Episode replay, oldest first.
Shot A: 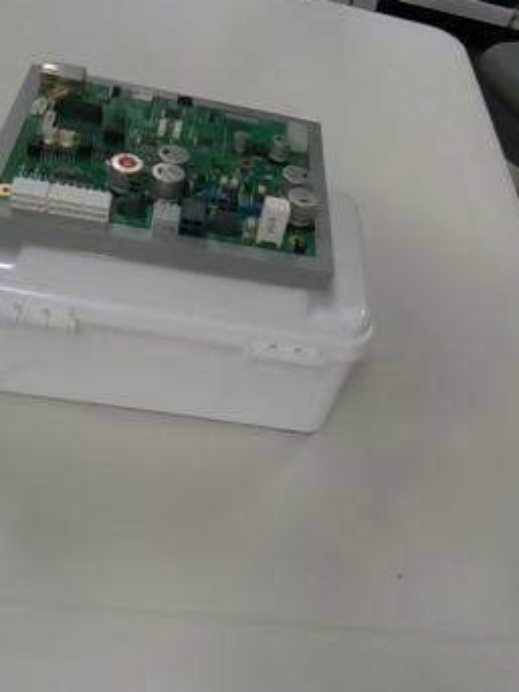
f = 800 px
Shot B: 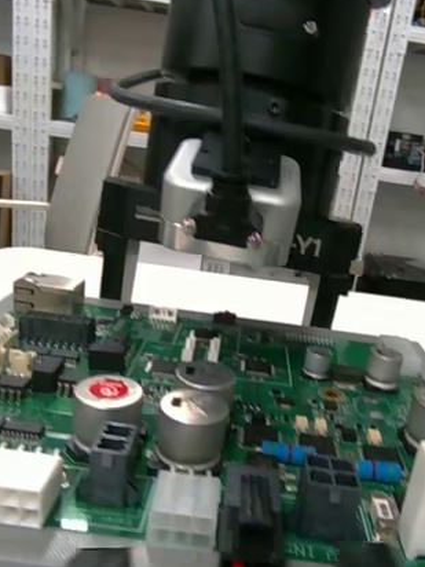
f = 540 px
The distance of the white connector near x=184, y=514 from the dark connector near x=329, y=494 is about 3.3 cm.
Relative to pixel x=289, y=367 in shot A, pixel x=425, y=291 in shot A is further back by 21.7 cm.
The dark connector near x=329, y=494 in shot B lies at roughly 11.7 cm from the camera.
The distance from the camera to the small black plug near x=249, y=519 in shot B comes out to 10.7 cm.
